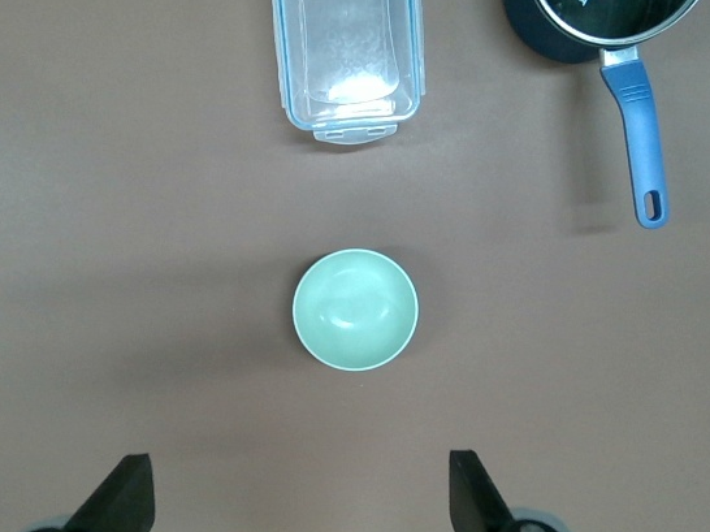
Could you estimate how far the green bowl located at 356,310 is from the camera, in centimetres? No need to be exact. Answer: 59 cm
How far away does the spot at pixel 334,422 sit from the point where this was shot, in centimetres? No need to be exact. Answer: 62 cm
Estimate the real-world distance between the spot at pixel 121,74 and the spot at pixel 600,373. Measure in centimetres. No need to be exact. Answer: 66 cm
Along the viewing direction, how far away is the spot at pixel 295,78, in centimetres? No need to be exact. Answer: 51 cm
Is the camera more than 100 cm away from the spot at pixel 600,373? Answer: no
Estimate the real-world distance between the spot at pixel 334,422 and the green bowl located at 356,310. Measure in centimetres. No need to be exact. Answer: 15 cm
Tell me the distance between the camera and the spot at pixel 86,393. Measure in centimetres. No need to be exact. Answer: 60 cm
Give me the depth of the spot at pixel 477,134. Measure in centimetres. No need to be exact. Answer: 57 cm
